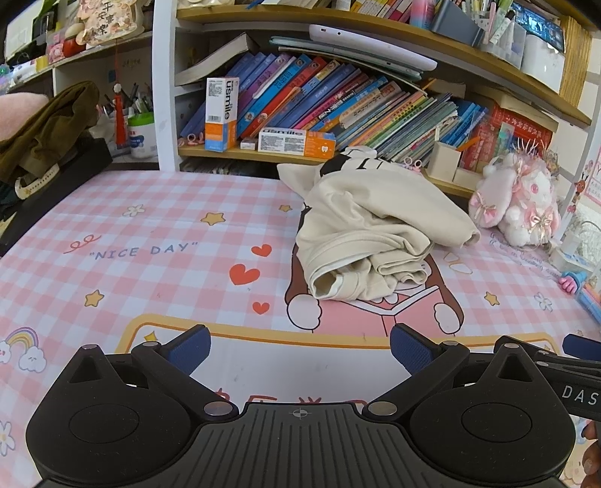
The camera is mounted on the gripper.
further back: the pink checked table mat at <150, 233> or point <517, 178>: point <517, 178>
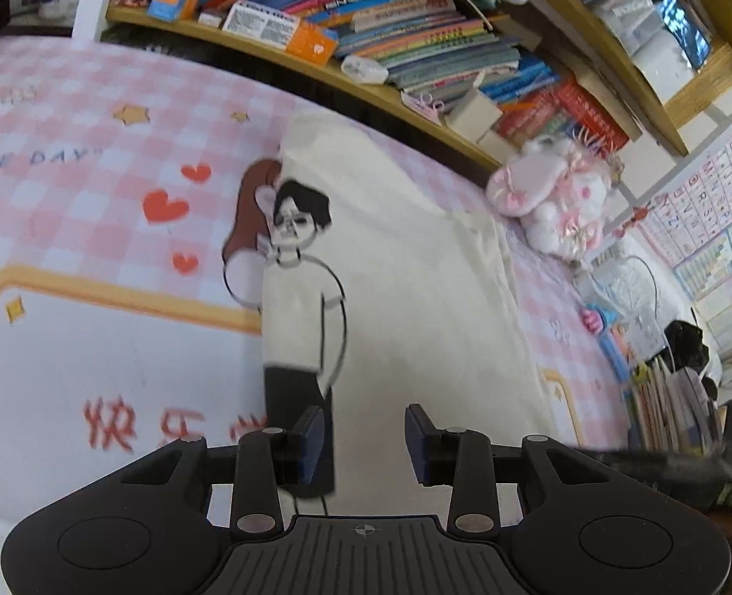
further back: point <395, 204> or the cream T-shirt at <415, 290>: point <395, 204>
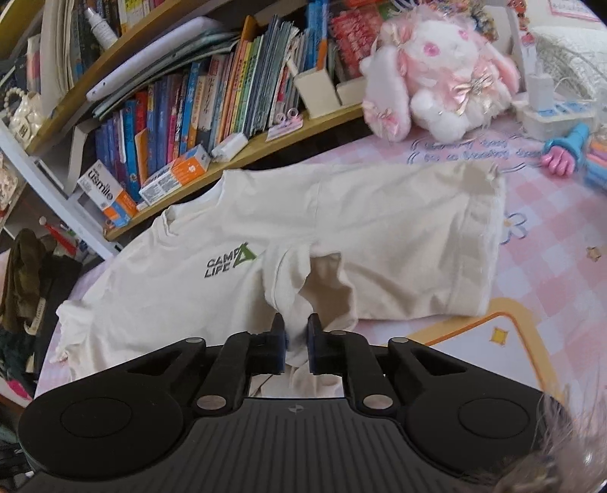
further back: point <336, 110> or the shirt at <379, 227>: point <336, 110>
